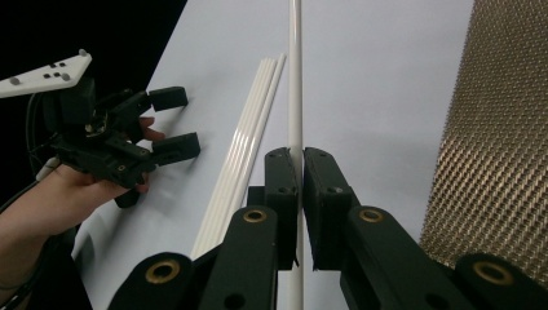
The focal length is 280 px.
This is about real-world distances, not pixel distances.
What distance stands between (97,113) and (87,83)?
0.037 m

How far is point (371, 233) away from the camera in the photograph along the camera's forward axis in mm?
63

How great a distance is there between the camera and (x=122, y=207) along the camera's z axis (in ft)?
1.065

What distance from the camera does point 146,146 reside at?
1.132ft

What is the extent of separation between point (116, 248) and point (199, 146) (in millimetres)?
175

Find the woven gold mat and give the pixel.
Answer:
[504, 129]

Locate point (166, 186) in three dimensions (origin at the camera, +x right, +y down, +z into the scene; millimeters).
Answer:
(-112, 33, 293)

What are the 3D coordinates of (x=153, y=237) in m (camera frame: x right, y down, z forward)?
(-0.116, 0.080, 0.270)

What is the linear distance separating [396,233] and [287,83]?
164 mm

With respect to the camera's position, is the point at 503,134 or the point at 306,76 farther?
the point at 306,76

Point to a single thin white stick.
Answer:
(295, 78)

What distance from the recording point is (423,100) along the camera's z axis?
131 mm

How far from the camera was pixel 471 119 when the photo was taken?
0.113 metres

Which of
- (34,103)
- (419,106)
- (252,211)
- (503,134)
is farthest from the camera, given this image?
(34,103)

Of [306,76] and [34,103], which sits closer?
[306,76]

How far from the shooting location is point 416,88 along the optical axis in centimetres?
13.6

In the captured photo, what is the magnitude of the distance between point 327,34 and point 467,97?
111 millimetres

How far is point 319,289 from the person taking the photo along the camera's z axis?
5.21 inches

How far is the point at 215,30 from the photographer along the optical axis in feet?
1.198
